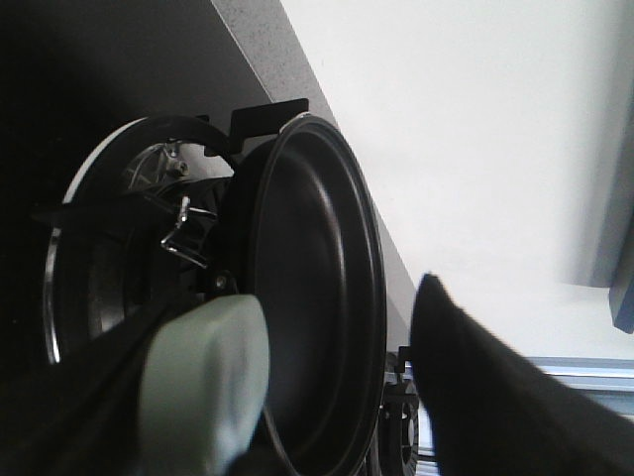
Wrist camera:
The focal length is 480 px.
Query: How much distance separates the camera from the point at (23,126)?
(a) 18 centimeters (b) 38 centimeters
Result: (a)
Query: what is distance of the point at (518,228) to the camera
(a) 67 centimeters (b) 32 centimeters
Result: (a)
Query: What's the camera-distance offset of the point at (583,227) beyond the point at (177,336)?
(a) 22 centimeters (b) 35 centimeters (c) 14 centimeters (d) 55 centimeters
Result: (d)
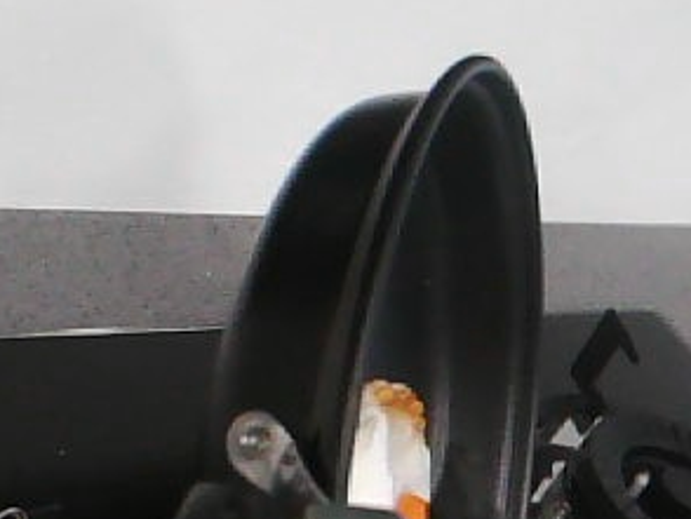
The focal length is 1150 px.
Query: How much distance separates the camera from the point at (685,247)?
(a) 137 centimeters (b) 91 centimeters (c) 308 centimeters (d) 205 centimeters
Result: (b)
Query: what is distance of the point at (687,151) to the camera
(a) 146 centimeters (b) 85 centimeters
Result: (b)
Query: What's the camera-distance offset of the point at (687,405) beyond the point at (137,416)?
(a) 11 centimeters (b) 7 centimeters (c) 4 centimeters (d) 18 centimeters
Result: (d)
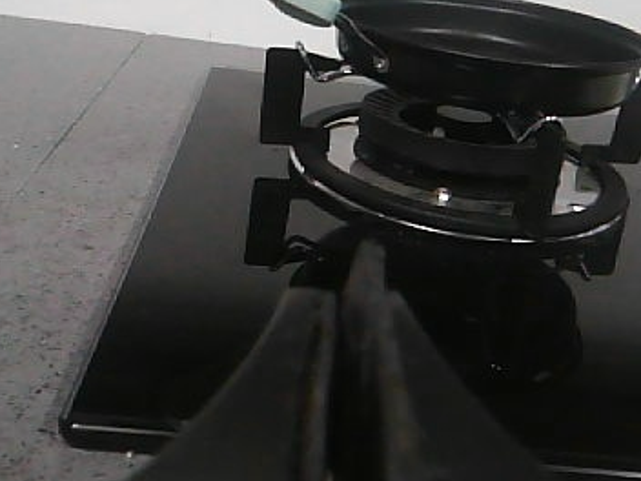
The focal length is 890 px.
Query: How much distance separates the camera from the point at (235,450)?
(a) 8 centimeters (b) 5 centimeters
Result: (a)
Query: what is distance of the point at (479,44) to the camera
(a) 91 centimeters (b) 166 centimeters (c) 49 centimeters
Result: (c)
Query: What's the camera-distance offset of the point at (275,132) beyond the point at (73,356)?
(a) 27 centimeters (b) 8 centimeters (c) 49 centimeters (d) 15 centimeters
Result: (d)
